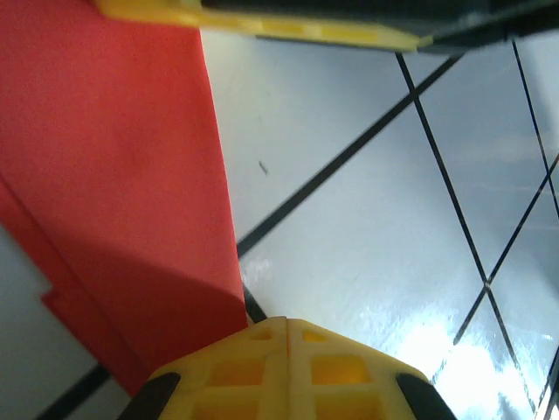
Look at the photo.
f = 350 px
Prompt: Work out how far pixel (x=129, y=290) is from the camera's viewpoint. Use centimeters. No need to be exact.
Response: 7 cm

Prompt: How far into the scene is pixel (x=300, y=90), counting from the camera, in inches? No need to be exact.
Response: 4 in

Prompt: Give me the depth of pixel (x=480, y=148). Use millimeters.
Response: 163 mm

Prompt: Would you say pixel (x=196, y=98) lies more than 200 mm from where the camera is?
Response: nope

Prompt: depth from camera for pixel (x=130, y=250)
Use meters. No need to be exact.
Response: 0.07 m

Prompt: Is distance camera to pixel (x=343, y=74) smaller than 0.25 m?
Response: yep

